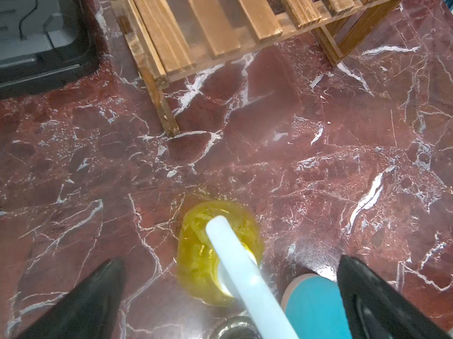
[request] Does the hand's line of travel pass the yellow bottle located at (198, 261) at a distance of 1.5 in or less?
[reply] No.
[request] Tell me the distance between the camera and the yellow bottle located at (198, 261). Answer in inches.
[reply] 7.1 in.
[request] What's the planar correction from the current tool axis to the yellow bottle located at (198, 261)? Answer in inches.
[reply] 1.0 in left, 2.9 in down.
